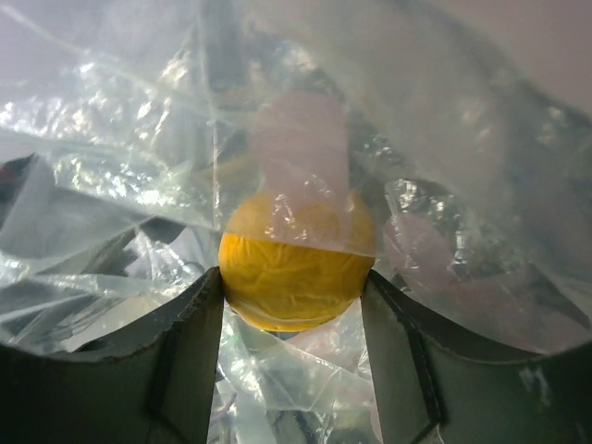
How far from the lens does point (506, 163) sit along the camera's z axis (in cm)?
11.0

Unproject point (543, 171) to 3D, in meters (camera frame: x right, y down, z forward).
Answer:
(0.069, -0.015, 0.102)

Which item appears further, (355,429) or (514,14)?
(355,429)

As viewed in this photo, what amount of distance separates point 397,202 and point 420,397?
0.082 meters

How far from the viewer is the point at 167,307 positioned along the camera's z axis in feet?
0.322

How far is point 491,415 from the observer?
0.053 metres

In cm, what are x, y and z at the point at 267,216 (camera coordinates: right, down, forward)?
(-1.1, -0.3, 12.7)

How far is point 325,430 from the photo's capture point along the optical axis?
31.4 cm

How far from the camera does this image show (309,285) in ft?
0.413

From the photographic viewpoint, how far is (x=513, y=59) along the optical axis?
0.331 ft

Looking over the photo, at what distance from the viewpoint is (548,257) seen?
10.4 cm

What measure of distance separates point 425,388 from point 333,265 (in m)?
0.059

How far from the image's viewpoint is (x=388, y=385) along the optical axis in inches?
3.91

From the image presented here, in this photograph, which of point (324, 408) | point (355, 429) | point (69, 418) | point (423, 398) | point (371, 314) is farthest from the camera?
point (324, 408)

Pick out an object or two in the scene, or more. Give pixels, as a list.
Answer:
- plastic folds (139, 139)

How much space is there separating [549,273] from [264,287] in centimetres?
8.8

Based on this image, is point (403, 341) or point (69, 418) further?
point (403, 341)
